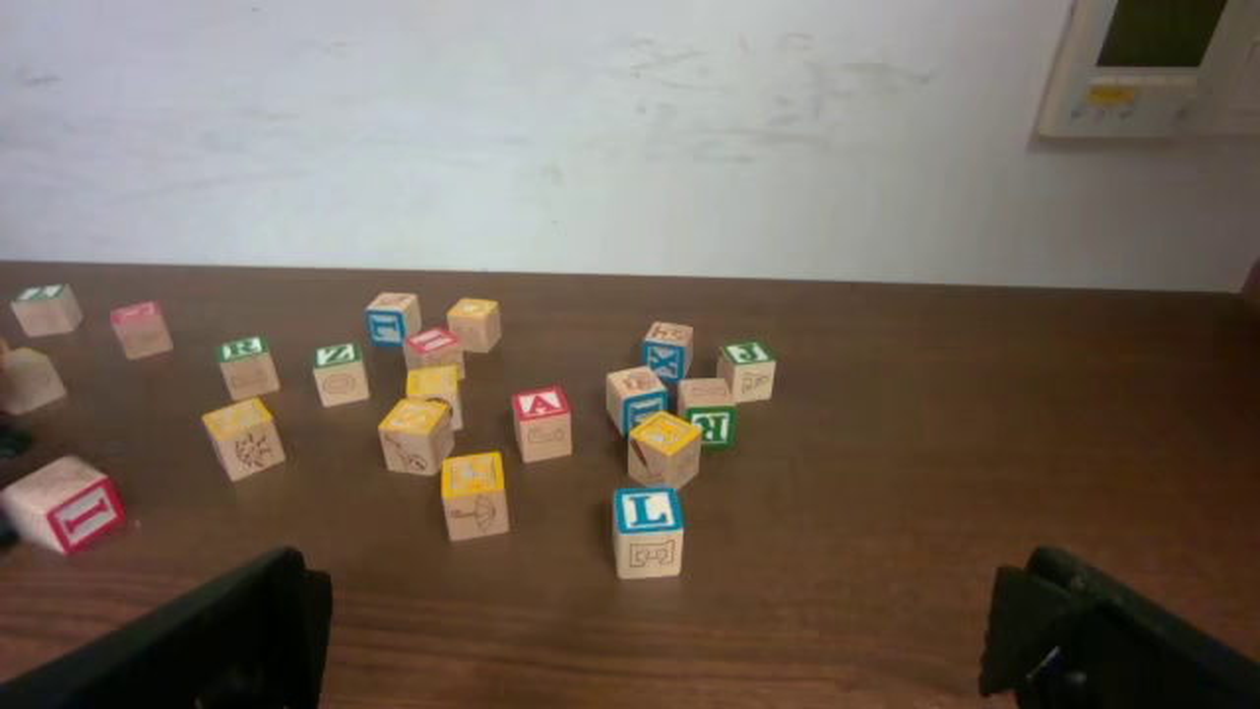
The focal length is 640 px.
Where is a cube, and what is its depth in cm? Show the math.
Location: (63, 509)
Edges: (42, 469), (86, 546)
Apparent size = sqrt((86 - 42)^2 + (546 - 469)^2) = 89 px
True size ≈ 4.5 cm
Distance = focal length * true size / apparent size = 640 * 4.5 / 89 = 32.4 cm
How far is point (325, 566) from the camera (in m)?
0.310
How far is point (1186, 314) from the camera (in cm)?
57.5
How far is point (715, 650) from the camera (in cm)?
27.3
